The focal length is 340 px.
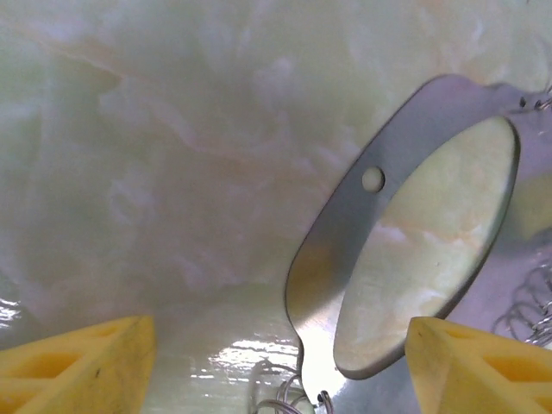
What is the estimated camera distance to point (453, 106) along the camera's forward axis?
12.4 cm

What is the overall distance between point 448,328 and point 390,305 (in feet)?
0.136

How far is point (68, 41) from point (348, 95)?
0.256 ft

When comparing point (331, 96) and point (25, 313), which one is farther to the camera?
point (331, 96)

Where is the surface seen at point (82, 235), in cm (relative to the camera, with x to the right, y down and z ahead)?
(-5.0, 0.7, 8.6)

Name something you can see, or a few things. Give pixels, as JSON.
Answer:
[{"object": "keyring", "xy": [343, 250]}]

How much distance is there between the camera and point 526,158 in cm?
14.0

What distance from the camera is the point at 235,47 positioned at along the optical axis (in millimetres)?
95

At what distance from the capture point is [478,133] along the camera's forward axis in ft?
0.425

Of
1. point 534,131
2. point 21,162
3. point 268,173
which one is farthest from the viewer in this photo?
point 534,131

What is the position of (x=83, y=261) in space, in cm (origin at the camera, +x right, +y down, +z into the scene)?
(-5.0, 1.4, 8.7)

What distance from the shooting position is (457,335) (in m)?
0.079

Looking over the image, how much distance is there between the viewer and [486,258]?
0.138 m

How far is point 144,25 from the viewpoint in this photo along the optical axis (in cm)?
8.6

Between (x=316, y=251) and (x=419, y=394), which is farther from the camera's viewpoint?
(x=316, y=251)

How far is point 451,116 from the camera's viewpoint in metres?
0.124

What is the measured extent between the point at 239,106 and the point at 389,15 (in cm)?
6.0

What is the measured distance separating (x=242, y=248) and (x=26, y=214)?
2.19 inches
